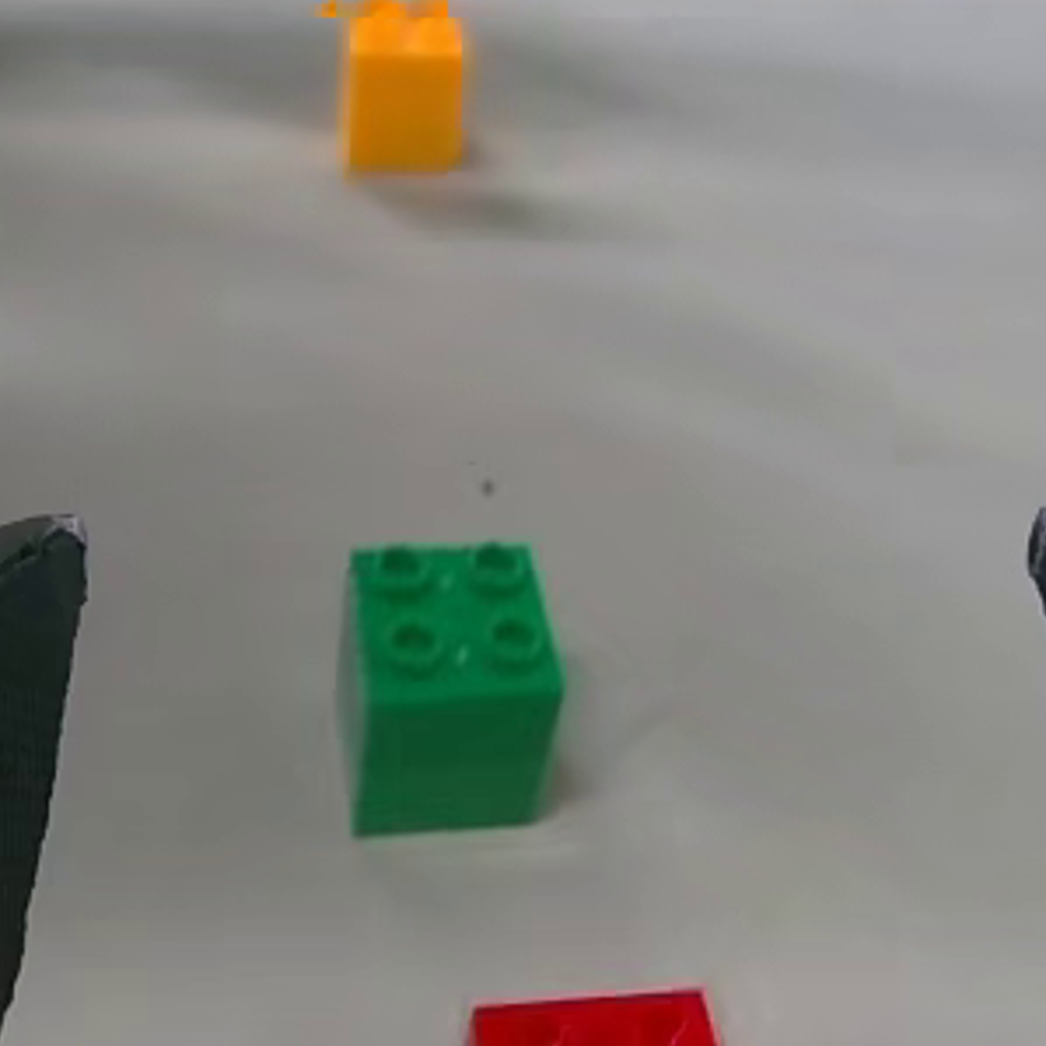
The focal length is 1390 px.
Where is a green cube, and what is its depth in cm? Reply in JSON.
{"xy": [453, 680], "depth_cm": 20.7}
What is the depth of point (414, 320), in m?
0.314
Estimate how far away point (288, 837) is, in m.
0.215
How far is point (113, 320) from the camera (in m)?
0.303
